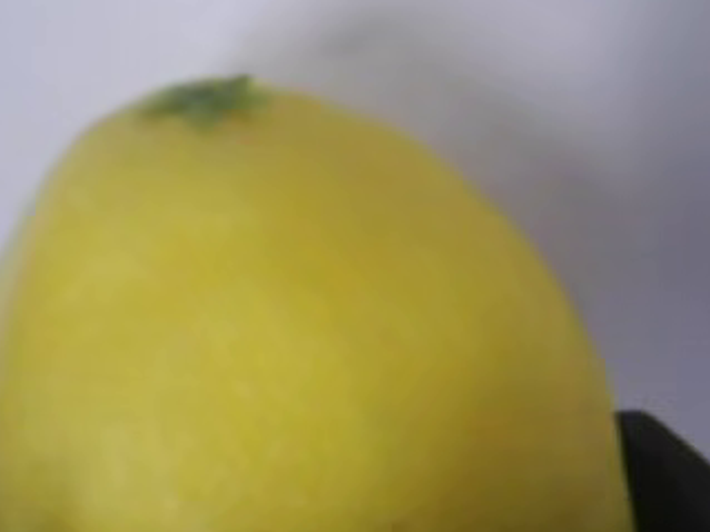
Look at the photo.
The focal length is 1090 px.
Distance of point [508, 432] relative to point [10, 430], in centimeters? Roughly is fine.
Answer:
4 cm
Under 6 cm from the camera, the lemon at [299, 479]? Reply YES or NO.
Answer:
NO
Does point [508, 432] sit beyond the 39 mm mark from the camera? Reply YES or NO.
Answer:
YES
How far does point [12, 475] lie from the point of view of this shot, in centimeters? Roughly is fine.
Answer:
9 cm
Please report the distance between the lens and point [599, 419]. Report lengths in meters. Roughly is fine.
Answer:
0.10 m
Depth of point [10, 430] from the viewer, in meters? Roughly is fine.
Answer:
0.09 m
